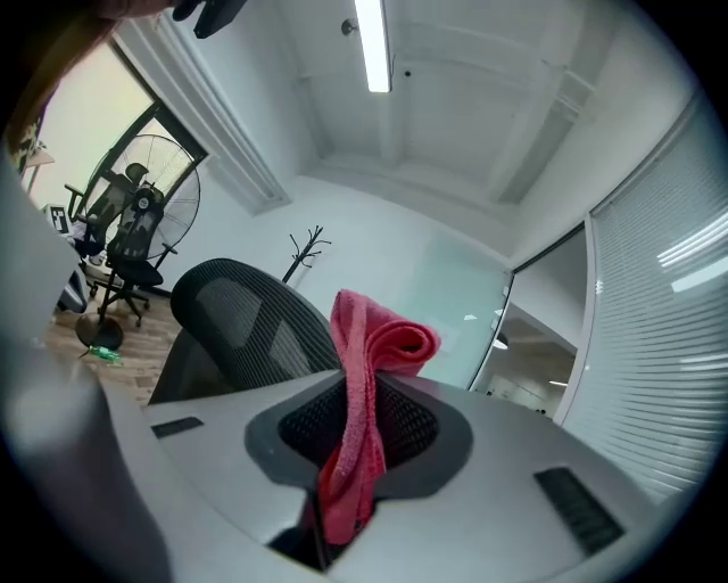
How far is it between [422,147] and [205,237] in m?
3.20

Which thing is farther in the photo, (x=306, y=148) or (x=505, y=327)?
(x=306, y=148)

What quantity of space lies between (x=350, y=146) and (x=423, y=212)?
5.704 feet

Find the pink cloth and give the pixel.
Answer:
(357, 409)

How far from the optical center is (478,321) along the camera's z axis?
4.430 feet

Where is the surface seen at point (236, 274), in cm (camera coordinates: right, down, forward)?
(-18.1, -1.6, 21.3)

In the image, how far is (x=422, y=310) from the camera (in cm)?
146.9

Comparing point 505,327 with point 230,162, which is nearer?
point 505,327

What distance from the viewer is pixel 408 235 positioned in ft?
5.63

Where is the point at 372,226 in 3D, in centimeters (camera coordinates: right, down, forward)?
(9.7, -65.8, 182.1)

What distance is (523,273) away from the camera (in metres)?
1.25

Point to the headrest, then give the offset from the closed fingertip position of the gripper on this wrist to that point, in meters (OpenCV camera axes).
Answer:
[243,319], offset (-0.150, -0.009, 0.092)

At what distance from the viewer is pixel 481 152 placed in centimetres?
151.2

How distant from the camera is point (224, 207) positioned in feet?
6.14

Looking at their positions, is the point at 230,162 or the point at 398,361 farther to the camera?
the point at 230,162

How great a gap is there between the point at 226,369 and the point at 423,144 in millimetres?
2784

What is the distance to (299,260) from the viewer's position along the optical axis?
62.87 inches

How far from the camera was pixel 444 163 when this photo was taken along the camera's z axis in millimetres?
1951

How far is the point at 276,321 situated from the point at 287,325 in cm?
1.7
